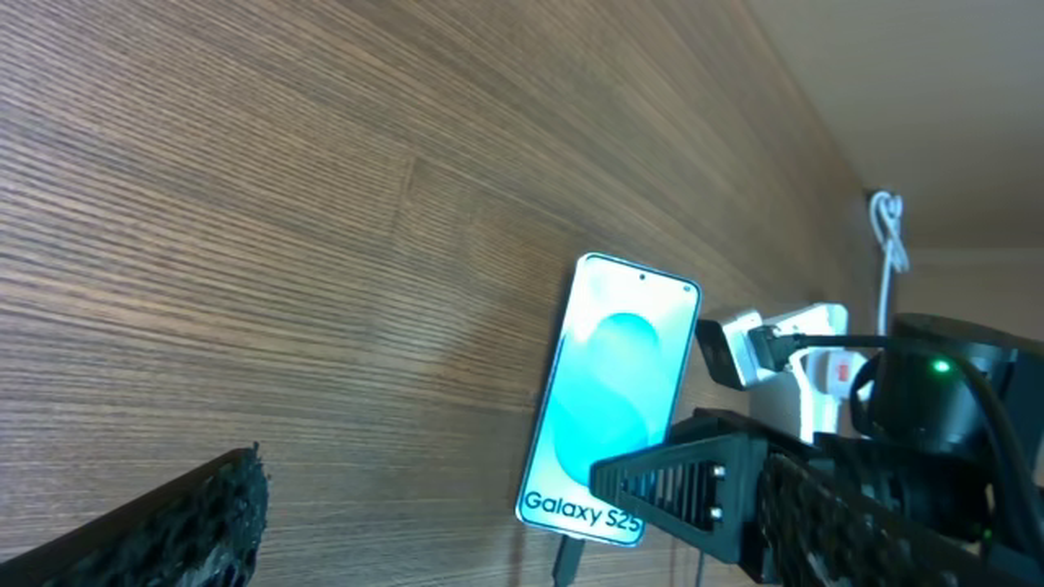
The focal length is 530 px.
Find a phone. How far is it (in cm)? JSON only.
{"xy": [632, 304], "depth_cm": 28.4}
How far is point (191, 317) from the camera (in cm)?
17.5
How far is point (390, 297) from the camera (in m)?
0.227
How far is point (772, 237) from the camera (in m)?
0.519
